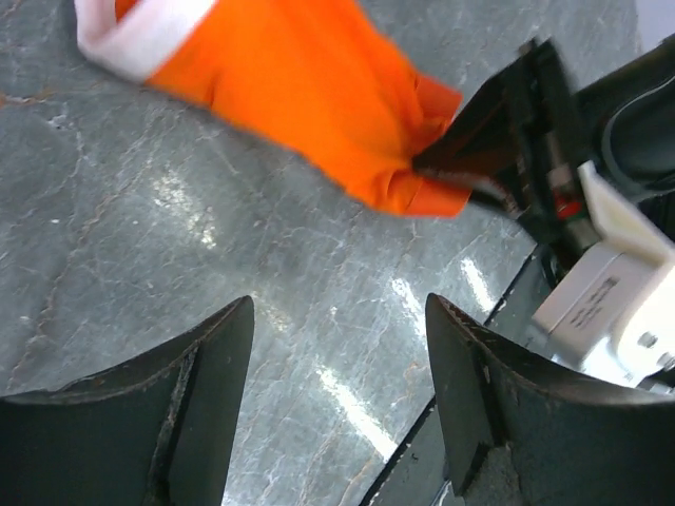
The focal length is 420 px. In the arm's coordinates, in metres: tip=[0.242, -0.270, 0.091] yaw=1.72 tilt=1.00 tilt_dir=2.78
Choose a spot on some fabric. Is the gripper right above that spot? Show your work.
Fabric: pixel (299, 73)
Going straight down, the gripper lands at: (245, 283)
Gap right in the image ≈ 0.024 m
Gap up in the image ≈ 0.108 m
Image right, in the arm's axes = (cos(yaw), sin(yaw)) = (cos(1.72), sin(1.72)) = (-0.149, 0.989)
Image up, in the arm's axes = (-sin(yaw), cos(yaw)) = (-0.989, -0.149)
Move = gap right × image right + gap up × image up = 0.024 × (-0.149, 0.989) + 0.108 × (-0.989, -0.149) = (-0.110, 0.008) m
New position = tip + move = (0.242, -0.270) + (-0.110, 0.008) = (0.132, -0.262) m
Distance to move = √((-0.110)² + 0.008²) = 0.110 m
Lined up (within 0.02 m)? 0.110 ≥ 0.02, so no
